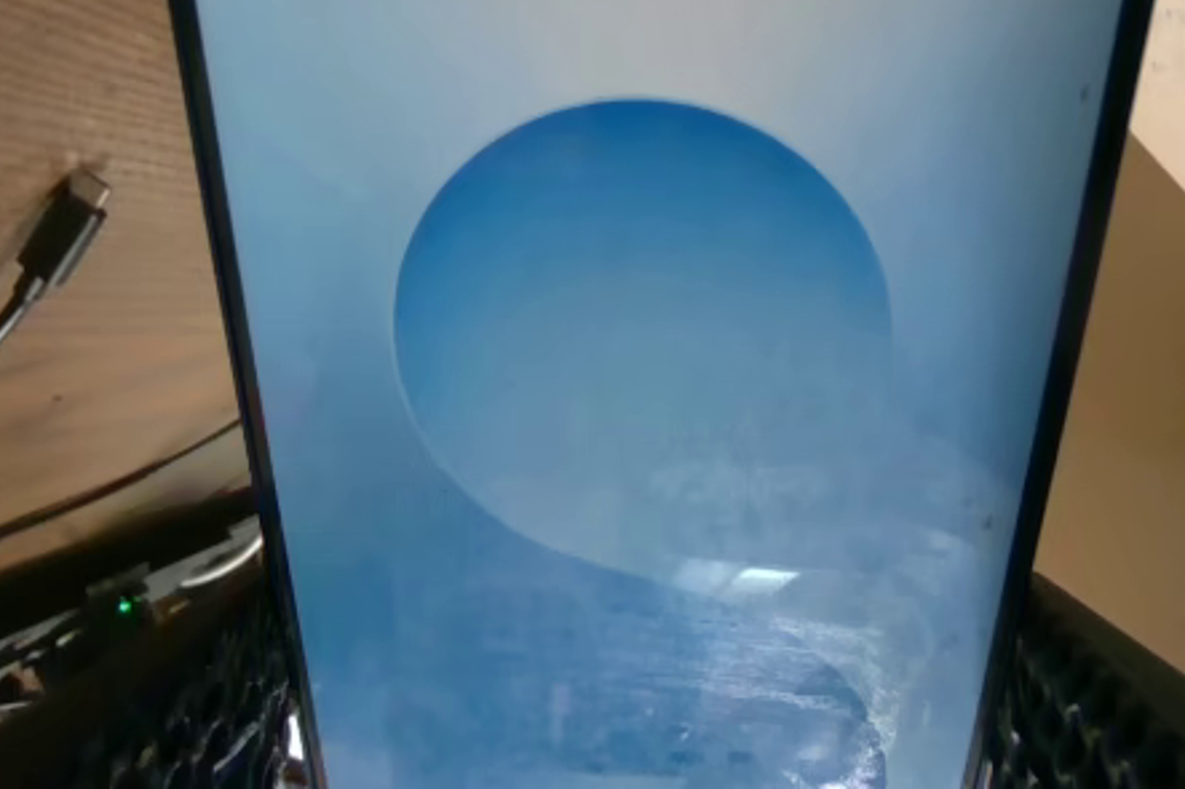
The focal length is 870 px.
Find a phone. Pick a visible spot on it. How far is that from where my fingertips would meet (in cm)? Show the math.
Where the fingertips would meet: at (642, 616), depth ≈ 9.5 cm
Phone: at (659, 92), depth ≈ 6.8 cm
Forward = object depth - fingertip depth = 6.8 - 9.5 = -2.7 cm
Right of the fingertips ≈ 0.2 cm
Down from the fingertips ≈ -5.1 cm
Straight-line distance = √(forward² + right² + down²) = √((-2.7)² + 0.2² + (-5.1)²) = 5.8 cm
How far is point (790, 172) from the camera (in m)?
0.070
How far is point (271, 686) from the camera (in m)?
0.086
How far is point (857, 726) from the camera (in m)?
0.089
